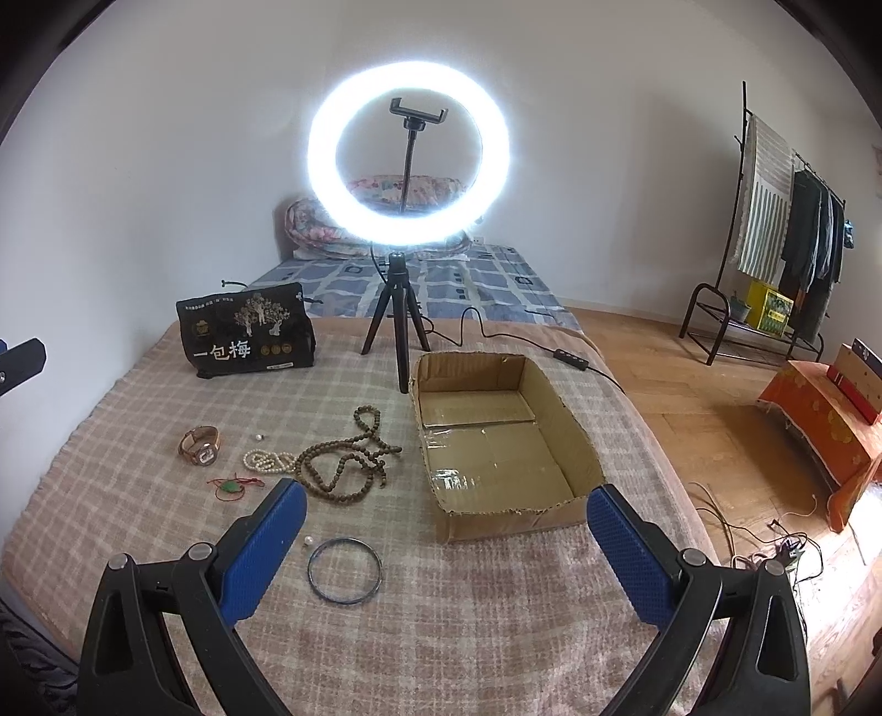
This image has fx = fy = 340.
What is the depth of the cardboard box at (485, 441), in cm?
39.1
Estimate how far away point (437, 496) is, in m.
0.269
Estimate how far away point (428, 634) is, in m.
0.221
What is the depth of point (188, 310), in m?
0.431
